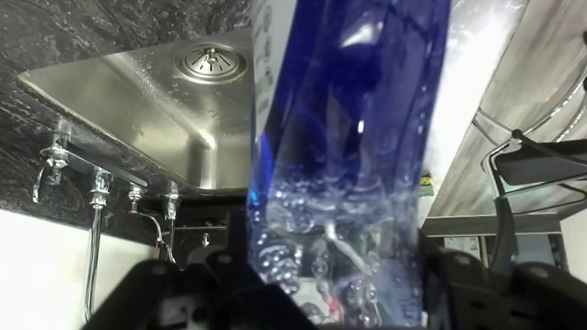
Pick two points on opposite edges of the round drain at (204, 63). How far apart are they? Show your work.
True span ≈ 11.1 cm
Opposite edges: (176, 63), (246, 63)
Span in pixels = 246 - 176 = 70 px
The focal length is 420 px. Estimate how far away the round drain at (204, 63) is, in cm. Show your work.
Distance from the camera = focal length × true span / span in pixels = 420 × 11.1 / 70 = 66.6 cm
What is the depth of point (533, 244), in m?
5.024
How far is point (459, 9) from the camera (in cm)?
31.6
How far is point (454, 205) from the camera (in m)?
4.575
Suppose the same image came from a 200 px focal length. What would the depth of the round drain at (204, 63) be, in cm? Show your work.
Distance from the camera = focal length × true span / span in pixels = 200 × 11.1 / 70 = 31.7 cm
